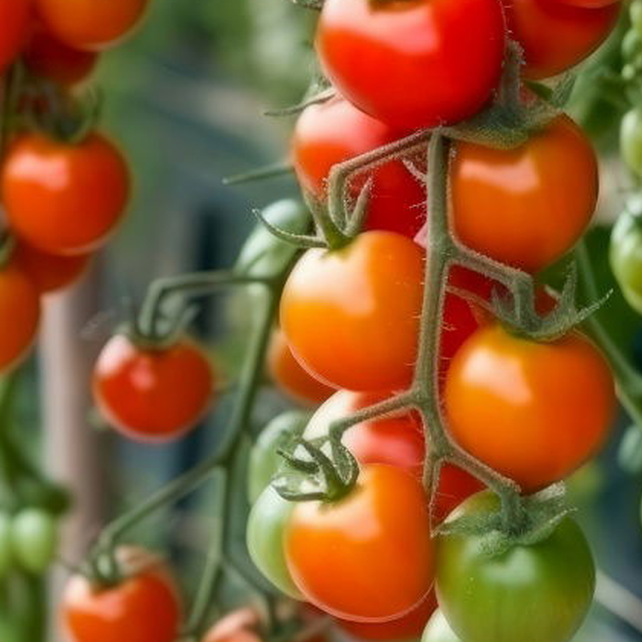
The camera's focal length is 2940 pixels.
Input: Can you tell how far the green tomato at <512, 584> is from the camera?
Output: 53.2 centimetres
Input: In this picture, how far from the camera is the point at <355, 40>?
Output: 52.7 centimetres
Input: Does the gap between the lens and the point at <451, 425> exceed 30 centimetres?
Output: yes
